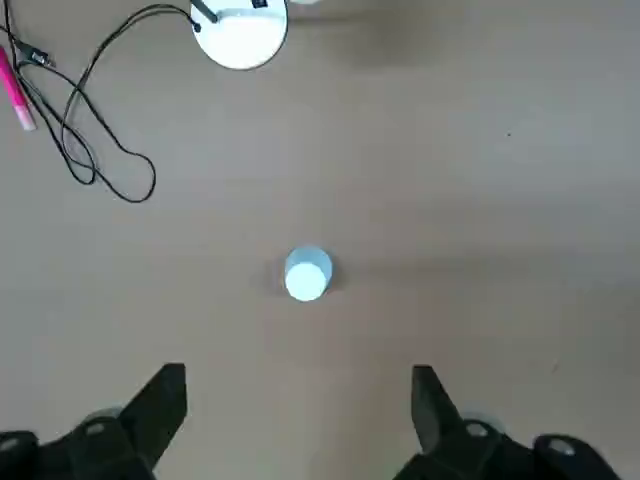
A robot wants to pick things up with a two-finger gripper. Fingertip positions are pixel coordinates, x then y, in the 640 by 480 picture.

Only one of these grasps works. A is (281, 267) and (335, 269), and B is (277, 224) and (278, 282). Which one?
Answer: A

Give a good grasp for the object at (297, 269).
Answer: [[280, 267], [335, 280]]

